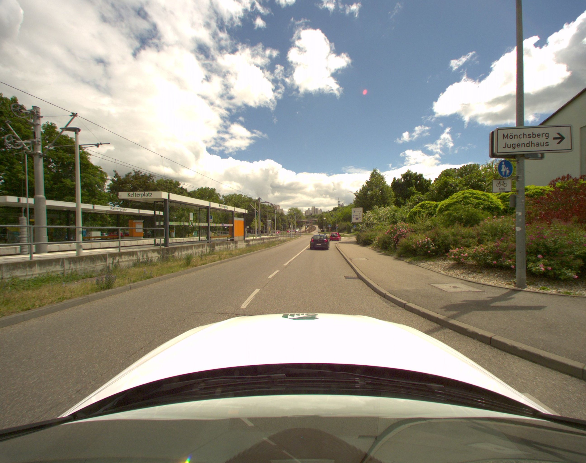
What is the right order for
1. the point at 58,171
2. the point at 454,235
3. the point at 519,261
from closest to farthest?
1. the point at 519,261
2. the point at 454,235
3. the point at 58,171

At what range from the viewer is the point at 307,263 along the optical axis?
11.1 m

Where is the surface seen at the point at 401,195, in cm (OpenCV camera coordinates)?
(1895, -627, 3983)

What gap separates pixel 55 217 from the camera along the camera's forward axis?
98.3 feet

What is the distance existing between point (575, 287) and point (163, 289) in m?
9.79

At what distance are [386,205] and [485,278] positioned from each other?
26486mm

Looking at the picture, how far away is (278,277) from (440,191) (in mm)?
26158

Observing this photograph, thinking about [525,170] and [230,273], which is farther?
[525,170]

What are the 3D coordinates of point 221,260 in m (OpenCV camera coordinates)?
(-3.87, 1.51, 11.20)

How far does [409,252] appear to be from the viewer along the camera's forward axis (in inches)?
464

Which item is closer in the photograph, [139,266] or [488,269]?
[488,269]

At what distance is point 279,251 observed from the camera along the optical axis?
1756cm

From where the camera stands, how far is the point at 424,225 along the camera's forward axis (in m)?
13.4

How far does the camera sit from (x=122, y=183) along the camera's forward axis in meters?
27.3

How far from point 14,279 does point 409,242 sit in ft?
45.1

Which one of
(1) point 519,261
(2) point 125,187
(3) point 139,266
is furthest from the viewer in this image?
(2) point 125,187

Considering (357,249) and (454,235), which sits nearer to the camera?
(454,235)

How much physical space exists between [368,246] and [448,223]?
950 cm

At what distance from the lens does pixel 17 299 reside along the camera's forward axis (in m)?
4.38

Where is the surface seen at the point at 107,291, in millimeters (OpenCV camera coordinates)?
(-4604, 1456, 5315)

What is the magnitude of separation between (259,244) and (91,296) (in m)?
17.5

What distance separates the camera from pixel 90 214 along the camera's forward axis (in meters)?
30.4

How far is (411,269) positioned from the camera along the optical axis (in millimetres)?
8283
